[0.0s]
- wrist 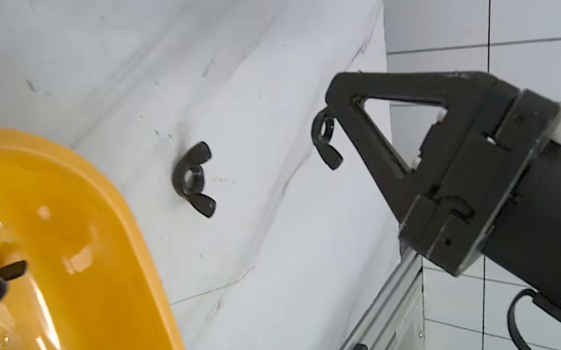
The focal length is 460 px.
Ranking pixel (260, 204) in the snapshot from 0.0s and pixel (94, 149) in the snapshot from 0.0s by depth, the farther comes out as pixel (260, 204) in the snapshot from 0.0s.
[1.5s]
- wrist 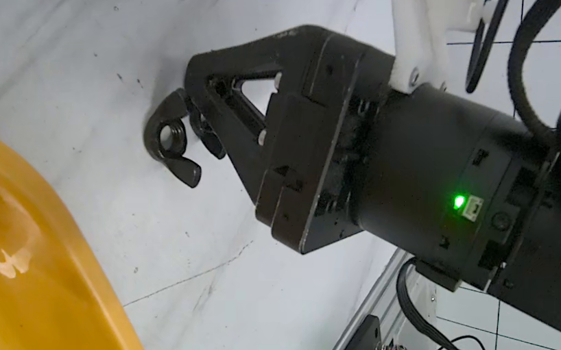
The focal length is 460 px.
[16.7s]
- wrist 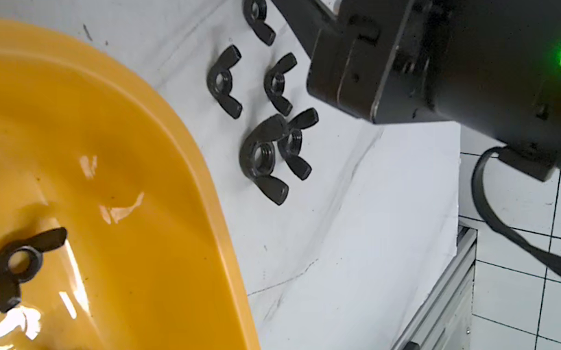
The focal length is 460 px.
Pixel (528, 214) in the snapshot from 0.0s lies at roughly 167 millimetres from the camera.
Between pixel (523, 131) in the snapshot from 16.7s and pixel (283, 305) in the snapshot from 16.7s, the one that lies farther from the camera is pixel (283, 305) in the snapshot from 16.7s.
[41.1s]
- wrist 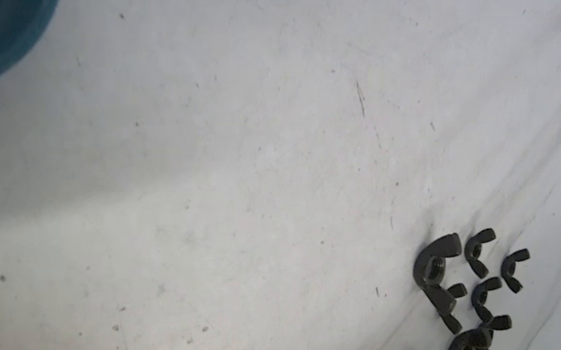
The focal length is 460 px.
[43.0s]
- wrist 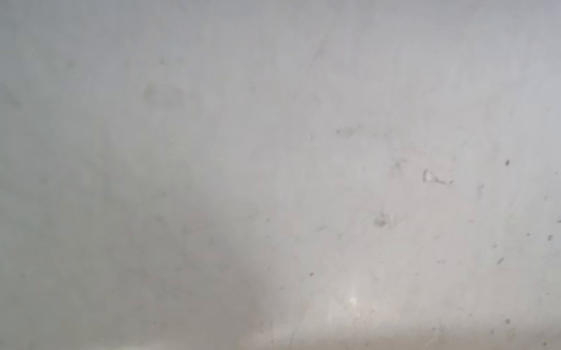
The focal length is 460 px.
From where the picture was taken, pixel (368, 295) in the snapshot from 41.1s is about 217 millimetres away.
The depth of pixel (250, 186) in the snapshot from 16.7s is 231 millimetres.
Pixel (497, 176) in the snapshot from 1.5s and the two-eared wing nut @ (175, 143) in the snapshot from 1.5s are 136 millimetres apart.
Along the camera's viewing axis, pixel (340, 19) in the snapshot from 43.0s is 95 millimetres out.
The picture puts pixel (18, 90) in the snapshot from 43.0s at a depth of 79 millimetres.
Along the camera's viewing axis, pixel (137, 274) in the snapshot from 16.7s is 151 millimetres out.
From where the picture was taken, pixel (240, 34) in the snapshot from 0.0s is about 312 millimetres away.
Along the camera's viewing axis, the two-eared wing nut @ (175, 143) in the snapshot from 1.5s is 213 millimetres out.
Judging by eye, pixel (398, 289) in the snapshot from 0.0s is 613 millimetres from the camera.
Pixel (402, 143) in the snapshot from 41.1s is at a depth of 215 millimetres.
